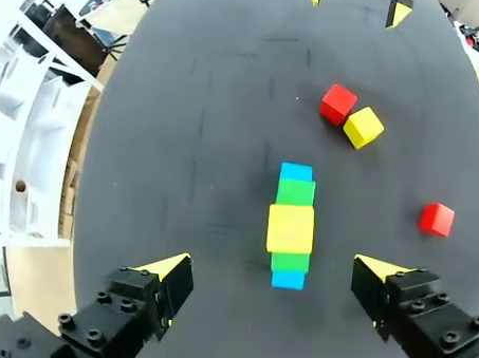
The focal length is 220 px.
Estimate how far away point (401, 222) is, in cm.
22.4
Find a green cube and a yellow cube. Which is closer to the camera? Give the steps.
Green cube: pixel (295, 192), depth ≈ 18.0 cm
Yellow cube: pixel (363, 127), depth ≈ 21.7 cm
Depths: 18.0 < 21.7
Answer: green cube
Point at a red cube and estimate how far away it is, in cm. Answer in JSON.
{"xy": [337, 104], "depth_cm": 22.4}
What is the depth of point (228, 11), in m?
0.305
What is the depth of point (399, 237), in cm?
22.1
